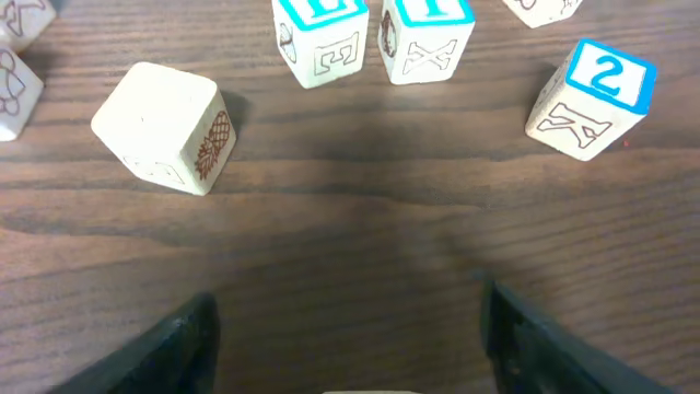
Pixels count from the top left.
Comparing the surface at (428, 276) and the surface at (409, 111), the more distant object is the surface at (409, 111).
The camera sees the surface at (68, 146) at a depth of 5 in.
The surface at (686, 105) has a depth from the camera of 7 in.
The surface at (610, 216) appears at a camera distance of 5 in.
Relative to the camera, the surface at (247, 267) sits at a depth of 5 in.
